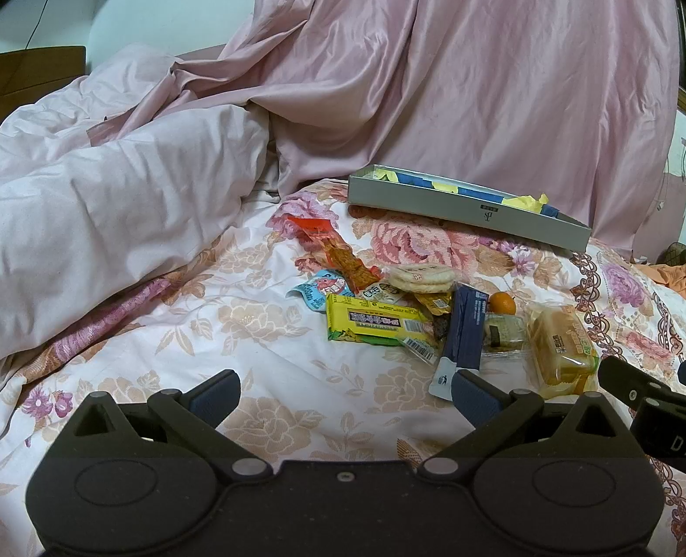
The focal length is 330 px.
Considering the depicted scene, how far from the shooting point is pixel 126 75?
19.62 inches

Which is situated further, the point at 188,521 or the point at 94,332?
the point at 94,332

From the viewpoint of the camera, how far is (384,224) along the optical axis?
0.438m

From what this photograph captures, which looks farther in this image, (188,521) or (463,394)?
(463,394)

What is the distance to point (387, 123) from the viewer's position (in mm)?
585

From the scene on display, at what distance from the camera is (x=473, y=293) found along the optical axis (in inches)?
13.72

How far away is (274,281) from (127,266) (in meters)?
0.169

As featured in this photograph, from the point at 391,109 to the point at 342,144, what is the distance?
0.121m

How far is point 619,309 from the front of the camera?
14.07 inches

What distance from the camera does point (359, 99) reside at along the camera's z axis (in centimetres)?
51.2

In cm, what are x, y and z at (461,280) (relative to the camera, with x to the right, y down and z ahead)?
(15.3, 0.1, 40.3)

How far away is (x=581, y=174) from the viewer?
0.624 metres

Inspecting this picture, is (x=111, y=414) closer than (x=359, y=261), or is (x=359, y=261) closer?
(x=111, y=414)

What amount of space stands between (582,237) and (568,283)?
0.222 ft

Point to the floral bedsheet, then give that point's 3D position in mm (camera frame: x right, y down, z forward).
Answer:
[176,355], at (-138, 62, 240)

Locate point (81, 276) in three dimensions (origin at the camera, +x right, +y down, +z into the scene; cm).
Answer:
(-21.5, -0.5, 20.5)

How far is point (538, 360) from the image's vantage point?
0.273 metres

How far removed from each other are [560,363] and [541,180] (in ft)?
1.921
